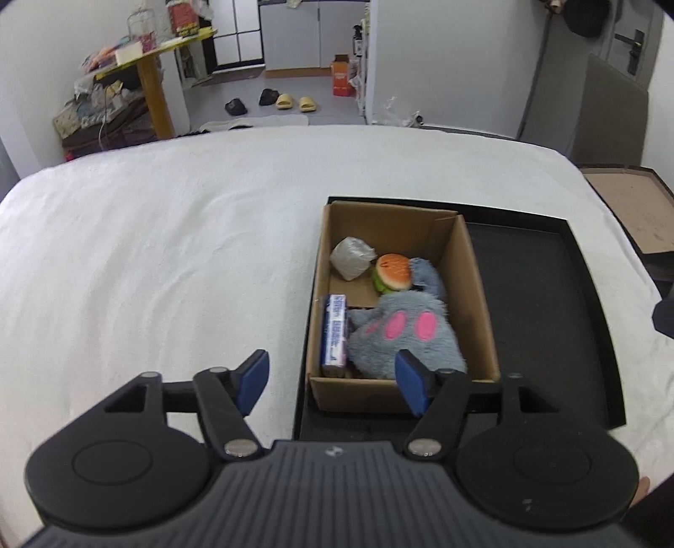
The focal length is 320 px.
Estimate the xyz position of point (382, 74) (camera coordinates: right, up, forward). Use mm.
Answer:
(256, 1061, 1350)

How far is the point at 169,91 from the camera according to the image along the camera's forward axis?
1363 millimetres

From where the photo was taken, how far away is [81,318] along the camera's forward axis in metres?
0.369

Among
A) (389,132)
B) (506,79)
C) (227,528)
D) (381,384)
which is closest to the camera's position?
(227,528)

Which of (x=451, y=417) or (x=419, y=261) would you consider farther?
(x=419, y=261)

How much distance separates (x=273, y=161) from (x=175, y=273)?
0.316 m

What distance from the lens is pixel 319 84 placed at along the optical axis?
213.7 cm

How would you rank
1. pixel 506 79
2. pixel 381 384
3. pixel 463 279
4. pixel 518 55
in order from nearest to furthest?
1. pixel 381 384
2. pixel 463 279
3. pixel 518 55
4. pixel 506 79

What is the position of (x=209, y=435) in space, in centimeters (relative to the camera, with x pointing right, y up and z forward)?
(-2.9, -3.6, 6.3)

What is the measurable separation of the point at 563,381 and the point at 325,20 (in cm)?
278.3

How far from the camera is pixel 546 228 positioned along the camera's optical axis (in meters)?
0.449

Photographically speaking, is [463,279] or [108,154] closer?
[463,279]

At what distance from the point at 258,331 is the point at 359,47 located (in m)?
1.808

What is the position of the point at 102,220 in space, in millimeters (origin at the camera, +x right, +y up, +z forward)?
(-479, 125, 514)

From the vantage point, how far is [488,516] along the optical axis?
3.8cm

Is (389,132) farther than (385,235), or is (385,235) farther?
(389,132)

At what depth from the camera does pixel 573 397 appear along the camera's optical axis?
0.938 feet

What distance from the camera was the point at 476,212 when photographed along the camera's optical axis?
449 mm

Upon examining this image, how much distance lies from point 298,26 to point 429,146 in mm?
2281

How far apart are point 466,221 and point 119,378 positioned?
0.553 m

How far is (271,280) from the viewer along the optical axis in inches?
16.17

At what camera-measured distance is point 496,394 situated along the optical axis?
8.2cm

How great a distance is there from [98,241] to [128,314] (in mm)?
221
